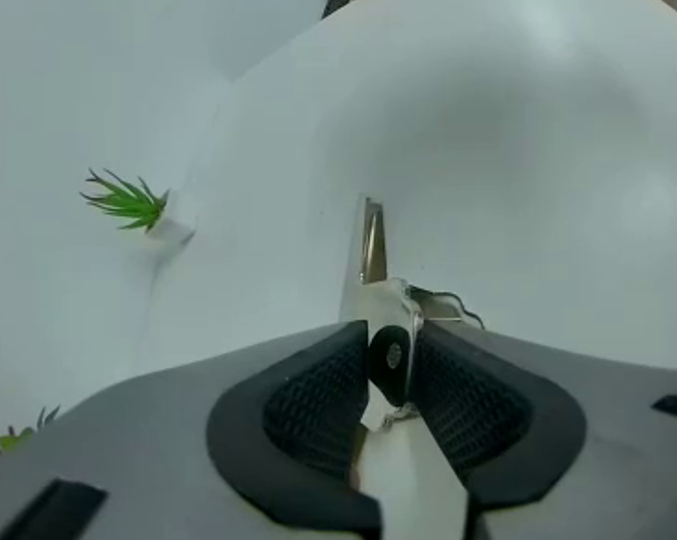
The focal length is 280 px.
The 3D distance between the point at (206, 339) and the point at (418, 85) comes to 0.29 m.
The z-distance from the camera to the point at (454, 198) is 0.15 m.
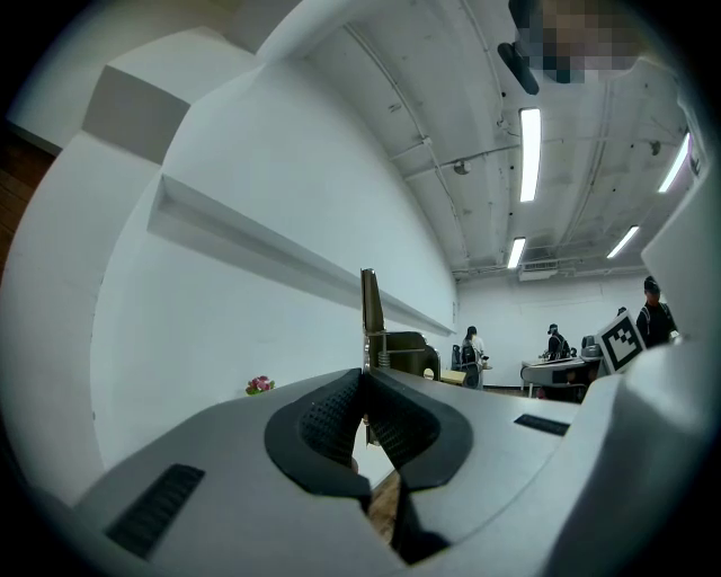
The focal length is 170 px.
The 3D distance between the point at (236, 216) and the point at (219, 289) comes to 0.30 m.
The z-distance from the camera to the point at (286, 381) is 0.78 m.
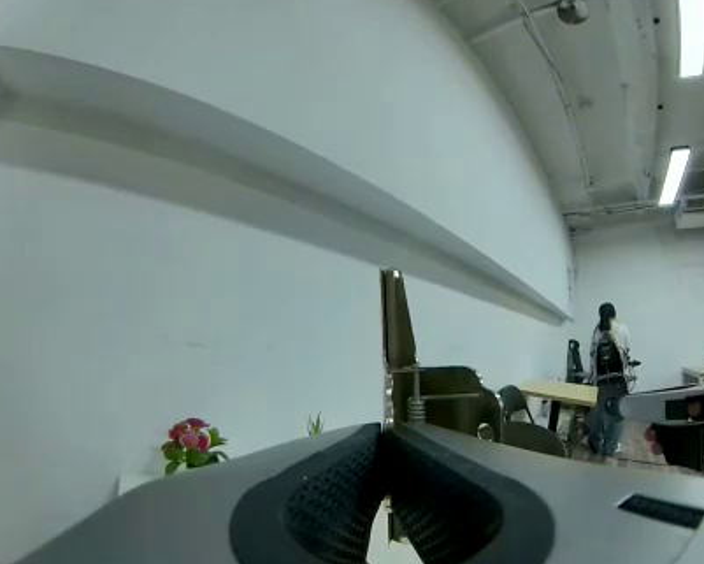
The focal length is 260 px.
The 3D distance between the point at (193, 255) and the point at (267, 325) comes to 0.24 m.
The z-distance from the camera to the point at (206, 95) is 0.43 m.
